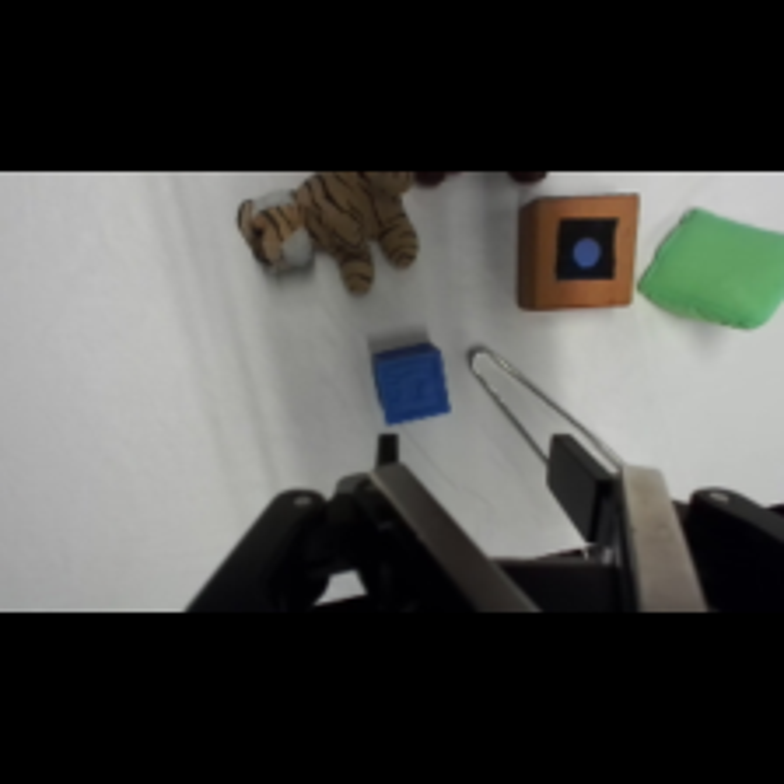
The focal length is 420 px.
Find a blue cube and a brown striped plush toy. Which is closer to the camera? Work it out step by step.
Blue cube: pixel (411, 383), depth ≈ 35.4 cm
Brown striped plush toy: pixel (337, 215), depth ≈ 30.9 cm
Comparison: 30.9 < 35.4
Closer to the camera: brown striped plush toy
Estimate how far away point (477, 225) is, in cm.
37.6
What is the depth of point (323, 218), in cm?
31.2
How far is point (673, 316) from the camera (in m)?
0.407
